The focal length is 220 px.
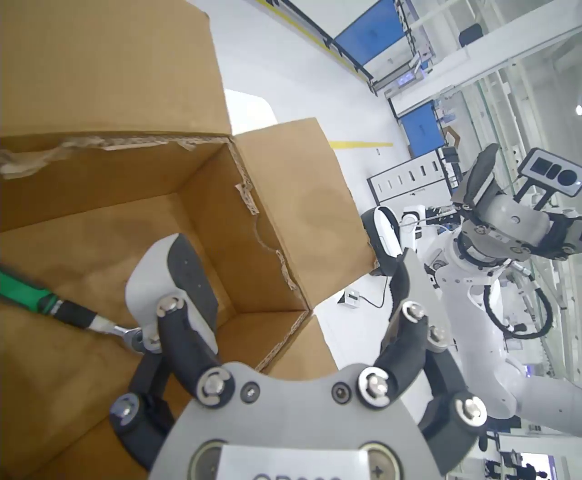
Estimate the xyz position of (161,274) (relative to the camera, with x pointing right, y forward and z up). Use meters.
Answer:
(-0.050, 0.079, -0.013)

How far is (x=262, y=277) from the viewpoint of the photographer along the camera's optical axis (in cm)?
28.7

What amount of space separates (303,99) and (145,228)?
7.663ft

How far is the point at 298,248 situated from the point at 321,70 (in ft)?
10.705

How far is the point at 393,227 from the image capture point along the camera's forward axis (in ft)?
6.712

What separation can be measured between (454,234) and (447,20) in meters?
6.797

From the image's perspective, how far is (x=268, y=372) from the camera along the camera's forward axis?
7.99 inches

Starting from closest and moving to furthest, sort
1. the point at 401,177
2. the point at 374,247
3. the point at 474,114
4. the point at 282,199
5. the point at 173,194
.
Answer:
the point at 282,199, the point at 173,194, the point at 374,247, the point at 401,177, the point at 474,114

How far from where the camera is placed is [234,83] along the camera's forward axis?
4.720 feet

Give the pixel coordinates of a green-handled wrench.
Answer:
(41, 302)

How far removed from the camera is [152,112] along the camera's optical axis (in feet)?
0.570

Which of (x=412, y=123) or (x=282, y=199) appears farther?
(x=412, y=123)

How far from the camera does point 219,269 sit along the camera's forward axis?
337 mm

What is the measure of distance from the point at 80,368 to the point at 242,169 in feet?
0.890

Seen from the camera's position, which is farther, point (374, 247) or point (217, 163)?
point (374, 247)

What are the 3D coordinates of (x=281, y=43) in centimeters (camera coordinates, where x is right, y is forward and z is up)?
(-15.2, 207.3, 196.3)

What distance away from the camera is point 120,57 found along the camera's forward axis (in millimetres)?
149

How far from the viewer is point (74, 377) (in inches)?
8.01
